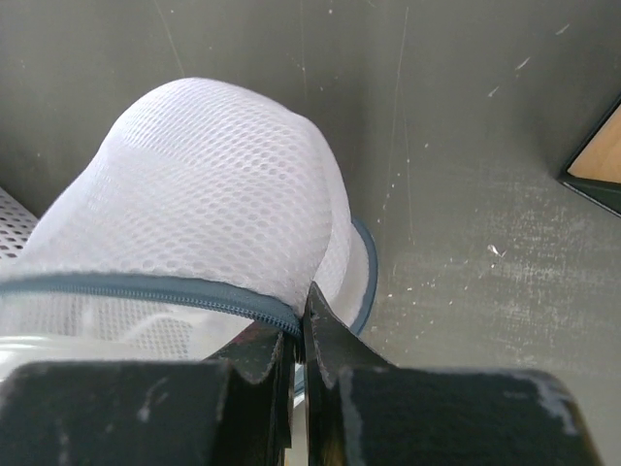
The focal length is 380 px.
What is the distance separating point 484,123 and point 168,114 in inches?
8.03

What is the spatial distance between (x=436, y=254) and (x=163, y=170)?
0.210 m

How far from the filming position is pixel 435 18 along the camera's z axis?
251 millimetres

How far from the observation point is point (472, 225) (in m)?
0.269

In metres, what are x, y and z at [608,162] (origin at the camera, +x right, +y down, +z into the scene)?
(0.178, -0.044, 0.224)

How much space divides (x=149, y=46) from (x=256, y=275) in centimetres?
29.8

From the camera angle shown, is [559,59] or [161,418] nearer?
[161,418]

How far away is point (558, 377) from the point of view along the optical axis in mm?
269

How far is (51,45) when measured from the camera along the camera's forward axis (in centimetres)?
35.1

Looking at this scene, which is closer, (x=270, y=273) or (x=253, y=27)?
(x=270, y=273)

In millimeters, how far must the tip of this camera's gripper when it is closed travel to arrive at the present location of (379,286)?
161

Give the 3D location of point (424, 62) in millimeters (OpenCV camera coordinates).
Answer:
(78, -119, 258)

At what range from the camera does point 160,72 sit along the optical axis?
32.1 cm

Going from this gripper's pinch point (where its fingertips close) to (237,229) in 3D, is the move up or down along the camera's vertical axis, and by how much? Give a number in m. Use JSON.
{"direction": "up", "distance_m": 0.022}

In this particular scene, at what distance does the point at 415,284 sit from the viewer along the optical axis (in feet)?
0.947

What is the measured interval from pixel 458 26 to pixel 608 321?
8.72 inches

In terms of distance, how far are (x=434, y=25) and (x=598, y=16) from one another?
94 millimetres

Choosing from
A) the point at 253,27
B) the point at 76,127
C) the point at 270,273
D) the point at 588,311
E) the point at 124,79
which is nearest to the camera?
the point at 270,273

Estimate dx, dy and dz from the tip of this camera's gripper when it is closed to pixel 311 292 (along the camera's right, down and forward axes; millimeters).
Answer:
(4, -1, -22)

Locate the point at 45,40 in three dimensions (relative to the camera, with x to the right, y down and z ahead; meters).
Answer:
(-0.249, -0.184, 0.352)

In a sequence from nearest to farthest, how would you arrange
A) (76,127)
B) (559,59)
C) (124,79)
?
(559,59) < (124,79) < (76,127)

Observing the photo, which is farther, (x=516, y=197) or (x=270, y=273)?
(x=516, y=197)

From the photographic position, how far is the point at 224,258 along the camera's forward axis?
0.108m

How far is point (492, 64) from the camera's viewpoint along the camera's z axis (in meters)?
0.246

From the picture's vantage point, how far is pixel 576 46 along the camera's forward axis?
231 millimetres

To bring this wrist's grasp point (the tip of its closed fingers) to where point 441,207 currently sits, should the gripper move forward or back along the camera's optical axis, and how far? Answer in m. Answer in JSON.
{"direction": "forward", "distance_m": 0.124}
